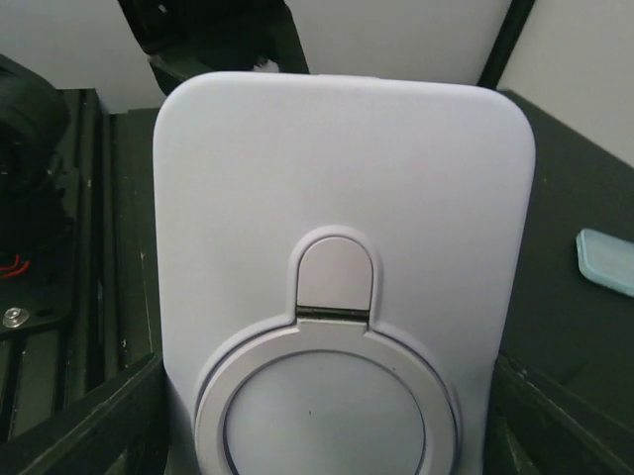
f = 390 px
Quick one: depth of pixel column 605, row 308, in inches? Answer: 14.6 inches
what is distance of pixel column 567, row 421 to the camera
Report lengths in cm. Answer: 5.9 centimetres
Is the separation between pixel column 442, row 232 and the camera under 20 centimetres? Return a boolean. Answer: true
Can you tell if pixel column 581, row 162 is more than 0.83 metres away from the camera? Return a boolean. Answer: false
